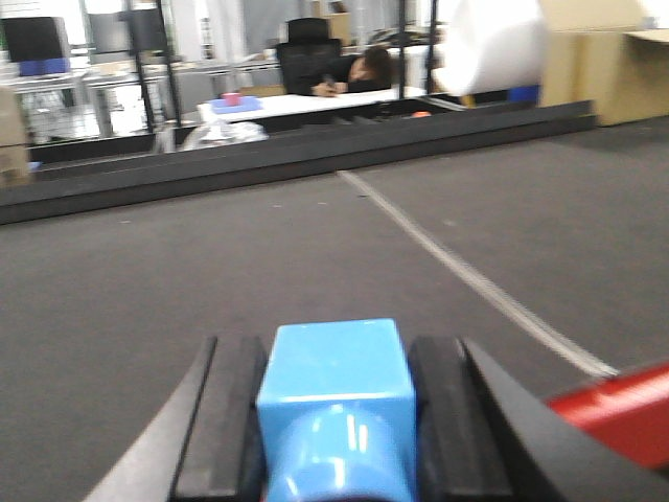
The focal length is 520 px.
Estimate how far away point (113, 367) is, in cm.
60.0
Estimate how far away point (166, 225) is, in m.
1.008
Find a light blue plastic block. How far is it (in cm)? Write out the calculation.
Position in the image: (331, 382)
Opposite edges: (257, 410), (416, 410)
Span in pixels = 416 - 257 = 159 px
Real span ≈ 2.8 cm
Distance = focal length × real span / span in pixels = 520 × 2.8 / 159 = 9.2 cm
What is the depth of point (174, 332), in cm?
65.9
